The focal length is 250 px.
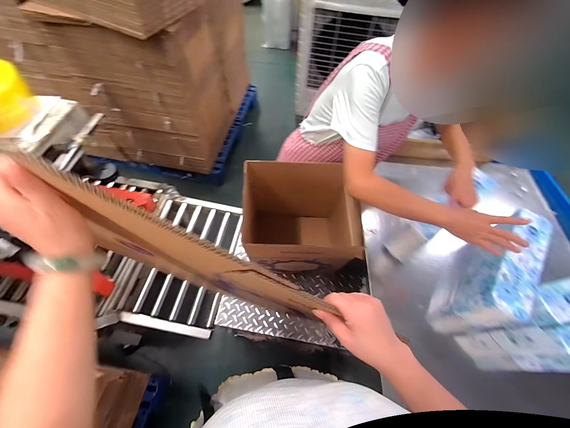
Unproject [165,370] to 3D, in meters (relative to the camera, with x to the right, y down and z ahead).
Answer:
(-0.668, 0.870, 1.400)

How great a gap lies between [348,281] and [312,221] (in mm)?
308

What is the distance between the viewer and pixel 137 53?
3.708ft

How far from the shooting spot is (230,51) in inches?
72.62

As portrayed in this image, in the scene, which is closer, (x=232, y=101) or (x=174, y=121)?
(x=174, y=121)

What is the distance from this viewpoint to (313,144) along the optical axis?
0.810 metres

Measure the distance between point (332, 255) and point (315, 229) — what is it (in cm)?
33.1

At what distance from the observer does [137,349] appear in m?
1.374

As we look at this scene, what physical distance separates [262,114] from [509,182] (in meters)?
1.944

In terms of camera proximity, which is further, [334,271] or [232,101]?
[232,101]

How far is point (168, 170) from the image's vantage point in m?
1.902

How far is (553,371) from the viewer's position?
60.4 centimetres

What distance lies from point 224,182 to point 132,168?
2.366 feet

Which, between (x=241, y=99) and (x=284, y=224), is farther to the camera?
(x=241, y=99)

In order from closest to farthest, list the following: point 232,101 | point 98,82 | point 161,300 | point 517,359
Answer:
1. point 517,359
2. point 161,300
3. point 98,82
4. point 232,101

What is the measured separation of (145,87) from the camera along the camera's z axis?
1294 millimetres

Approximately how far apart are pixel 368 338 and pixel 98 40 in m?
1.509

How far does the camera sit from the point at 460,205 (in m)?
0.724

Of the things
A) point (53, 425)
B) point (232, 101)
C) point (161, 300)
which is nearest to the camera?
point (53, 425)

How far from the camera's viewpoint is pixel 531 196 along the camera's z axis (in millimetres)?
1003

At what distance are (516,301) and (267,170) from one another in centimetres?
76.2

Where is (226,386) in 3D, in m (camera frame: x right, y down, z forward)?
(-0.123, 0.363, 0.530)

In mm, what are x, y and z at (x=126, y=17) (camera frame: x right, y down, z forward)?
(-599, -742, 949)
